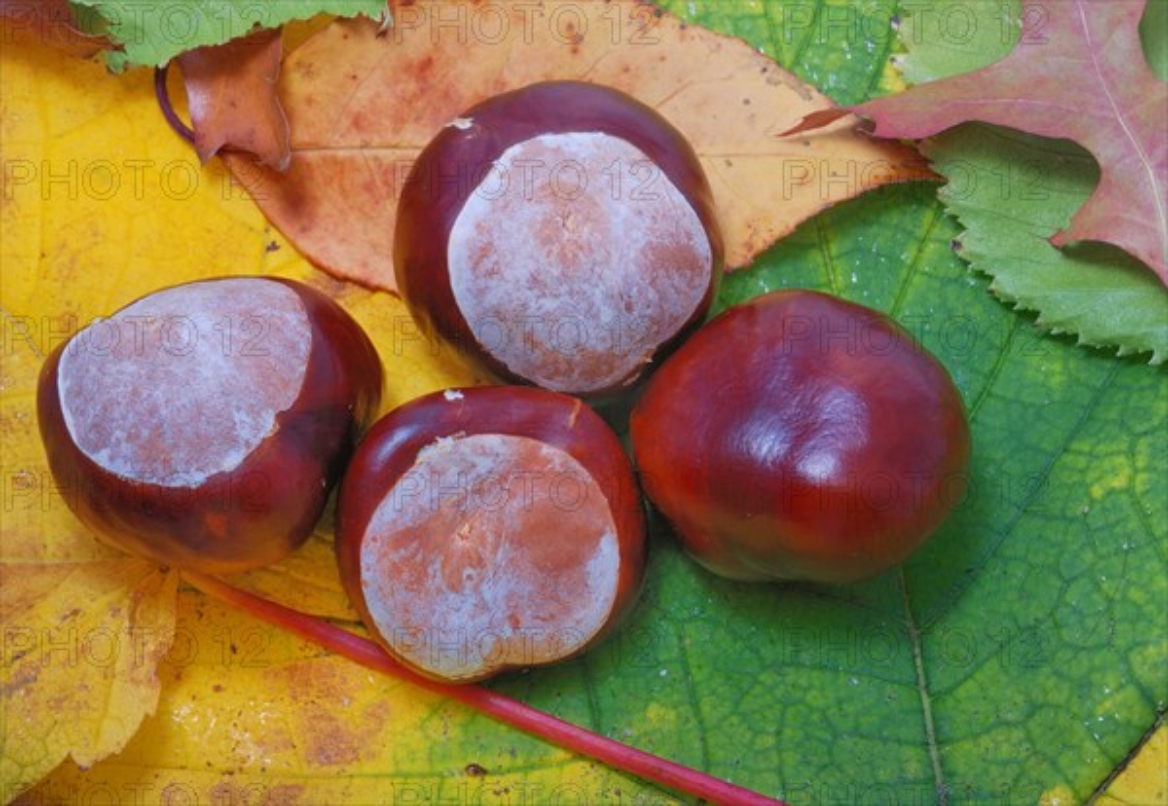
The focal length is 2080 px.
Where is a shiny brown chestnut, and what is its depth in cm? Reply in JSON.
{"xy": [209, 417], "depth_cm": 19.1}
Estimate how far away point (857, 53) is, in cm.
21.4
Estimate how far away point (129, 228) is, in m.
0.21
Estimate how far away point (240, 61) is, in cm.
20.9
